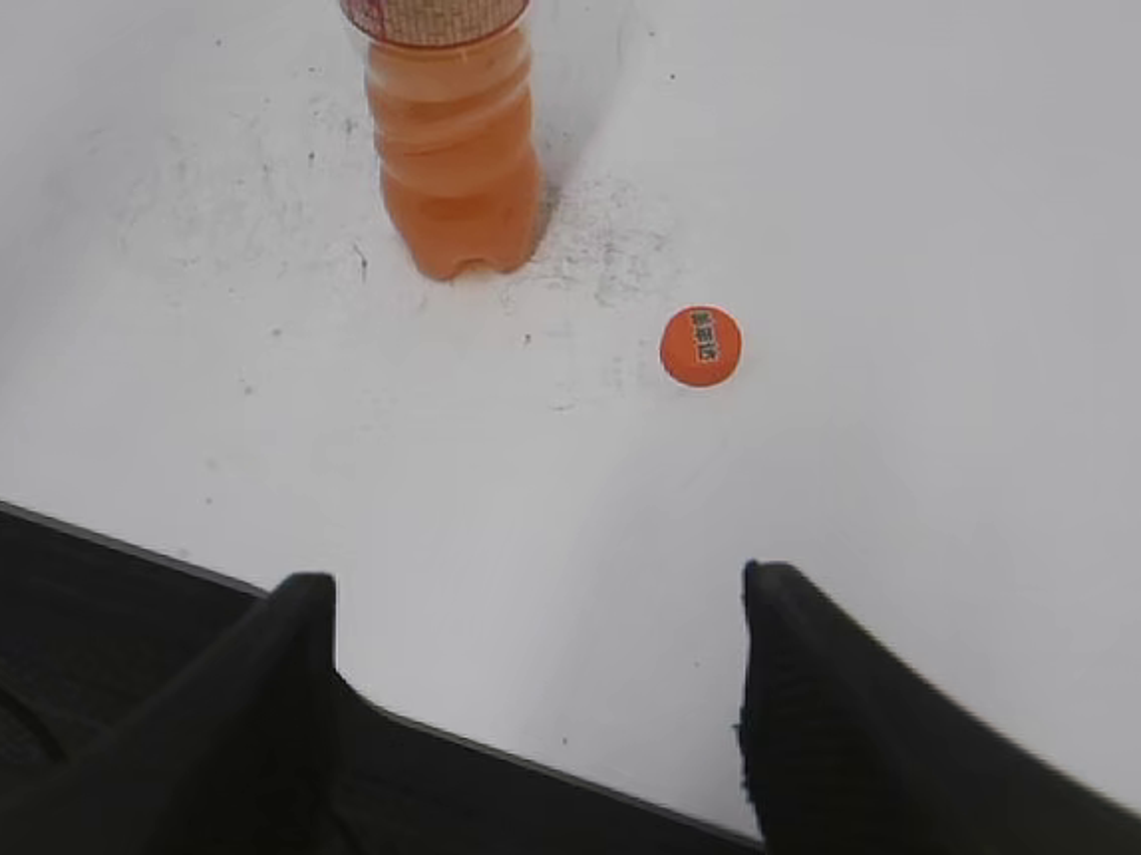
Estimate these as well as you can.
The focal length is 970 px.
- To reach the bottle, does the cap at (700, 342) need to go left or right, judging by the image?
- left
- In this photo, which way must the cap at (700, 342) travel vertically to reach the bottle: up or down?
- up
- Is the cap at (700, 342) too wide for gripper fingers that max out at 50 mm?
- no
